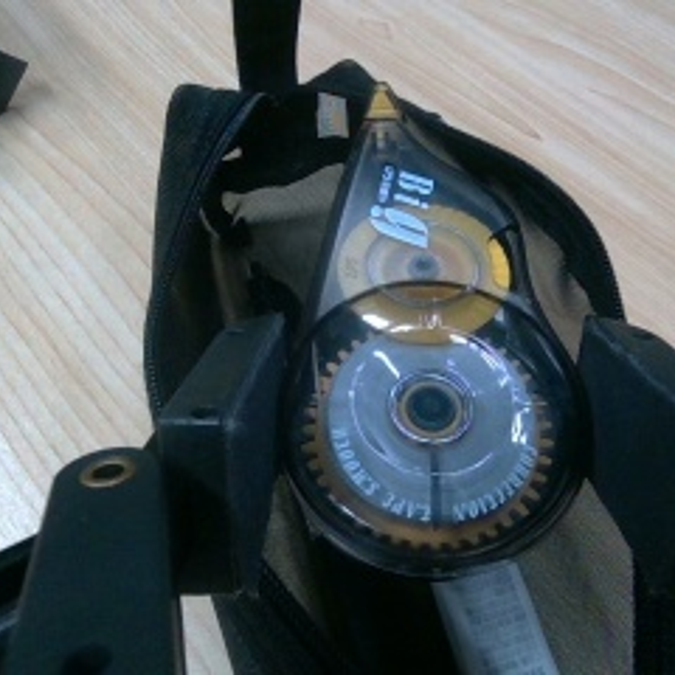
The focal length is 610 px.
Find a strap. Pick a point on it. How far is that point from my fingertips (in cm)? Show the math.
Where the fingertips would meet: at (418, 383), depth: about 11.2 cm
Strap: at (268, 60), depth: about 17.8 cm
Ahead = object depth - fingertip depth = 17.8 - 11.2 = 6.6 cm
Right of the fingertips: about -3.8 cm
Down from the fingertips: about -9.0 cm
Straight-line distance = sqrt(ahead^2 + right^2 + down^2) = sqrt(6.6^2 + (-3.8)^2 + (-9.0)^2) = 11.8 cm
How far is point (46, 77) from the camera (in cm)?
26.3
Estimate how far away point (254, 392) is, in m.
0.082
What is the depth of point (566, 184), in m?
0.249
